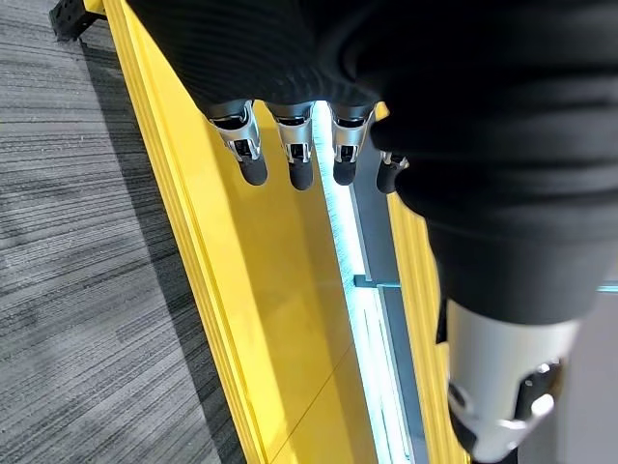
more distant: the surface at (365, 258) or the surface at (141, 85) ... surface at (365, 258)
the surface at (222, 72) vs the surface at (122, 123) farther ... surface at (122, 123)
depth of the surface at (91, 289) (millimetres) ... 518
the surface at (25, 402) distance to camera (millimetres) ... 436
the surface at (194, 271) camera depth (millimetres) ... 498
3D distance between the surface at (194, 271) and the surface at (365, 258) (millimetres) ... 862
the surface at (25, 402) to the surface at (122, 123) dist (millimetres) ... 487
